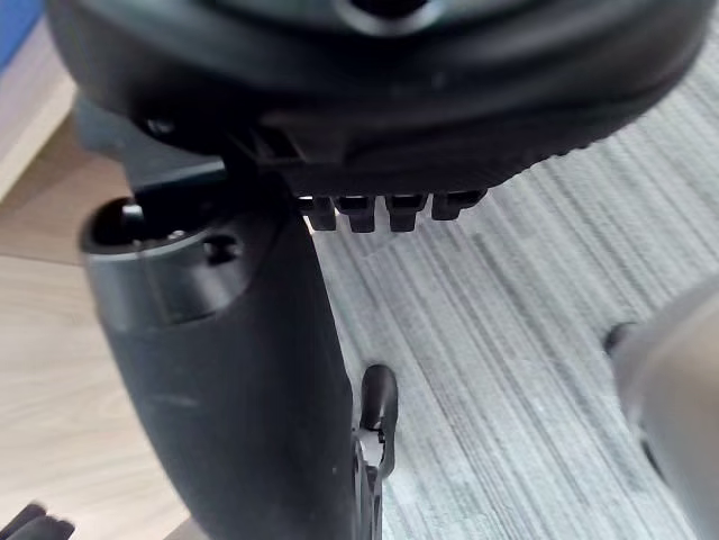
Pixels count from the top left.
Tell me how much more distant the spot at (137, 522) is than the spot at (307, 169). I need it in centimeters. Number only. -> 40.1
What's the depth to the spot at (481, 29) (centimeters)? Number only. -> 4.1
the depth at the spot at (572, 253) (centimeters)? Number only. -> 53.6
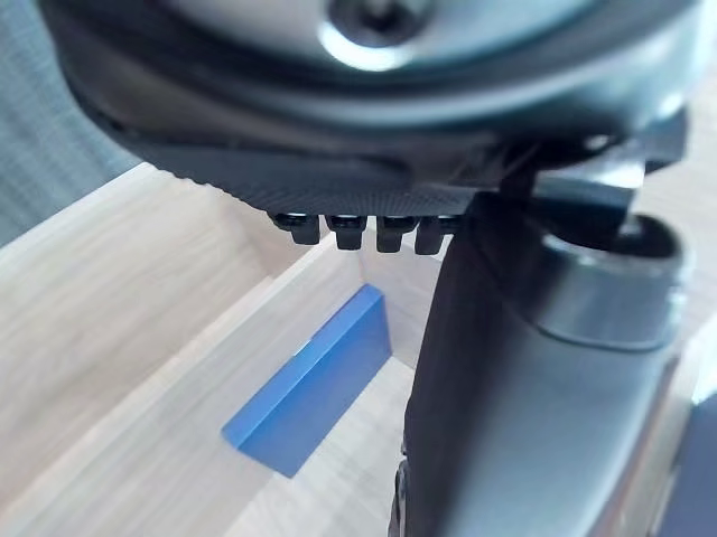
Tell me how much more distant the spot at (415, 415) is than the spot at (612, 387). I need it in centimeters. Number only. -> 3.1
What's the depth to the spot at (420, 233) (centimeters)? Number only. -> 15.5
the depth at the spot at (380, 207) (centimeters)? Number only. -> 7.3
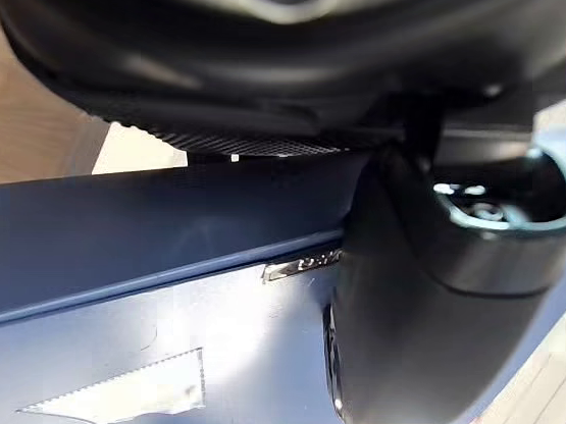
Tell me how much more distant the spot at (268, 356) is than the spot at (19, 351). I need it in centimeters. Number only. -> 2.6
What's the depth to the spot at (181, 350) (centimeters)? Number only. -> 8.0
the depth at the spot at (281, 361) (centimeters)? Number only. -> 9.5
